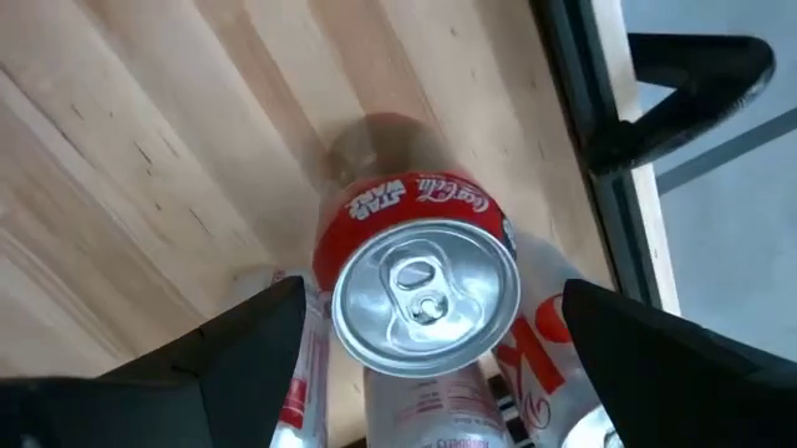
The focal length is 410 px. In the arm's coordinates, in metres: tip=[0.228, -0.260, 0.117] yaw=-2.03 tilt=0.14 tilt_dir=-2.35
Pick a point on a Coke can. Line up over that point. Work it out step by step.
Coke can: pixel (414, 259)
Spot straight below the gripper: (433, 262)
Offset right in the image ≈ -0.005 m
Offset up in the image ≈ 0.002 m
Image right, in the arm's axes = (cos(yaw), sin(yaw)) = (cos(-2.03), sin(-2.03)) = (-0.443, -0.896)
Image up, in the arm's axes = (-sin(yaw), cos(yaw)) = (0.896, -0.443)
Move = offset right × image right + offset up × image up = -0.005 × (-0.443, -0.896) + 0.002 × (0.896, -0.443) = (0.004, 0.004) m
Goal = tip + move = (0.228, -0.260) + (0.004, 0.004) = (0.232, -0.256) m
Distance to move = √(0.004² + 0.004²) = 0.006 m
Lined up to begin with (within 0.02 m)? 0.006 < 0.02, so yes
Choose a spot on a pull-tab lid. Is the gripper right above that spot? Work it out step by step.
Pull-tab lid: pixel (427, 288)
Spot straight below the gripper: (433, 262)
Offset right in the image ≈ -0.001 m
Offset up in the image ≈ -0.009 m
Image right, in the arm's axes = (cos(yaw), sin(yaw)) = (cos(-2.03), sin(-2.03)) = (-0.443, -0.896)
Image up, in the arm's axes = (-sin(yaw), cos(yaw)) = (0.896, -0.443)
Move = offset right × image right + offset up × image up = -0.001 × (-0.443, -0.896) + (-0.009) × (0.896, -0.443) = (-0.008, 0.005) m
Goal = tip + move = (0.228, -0.260) + (-0.008, 0.005) = (0.220, -0.255) m
Distance to move = √((-0.008)² + 0.005²) = 0.009 m
Lined up (within 0.02 m)? 0.009 < 0.02, so yes
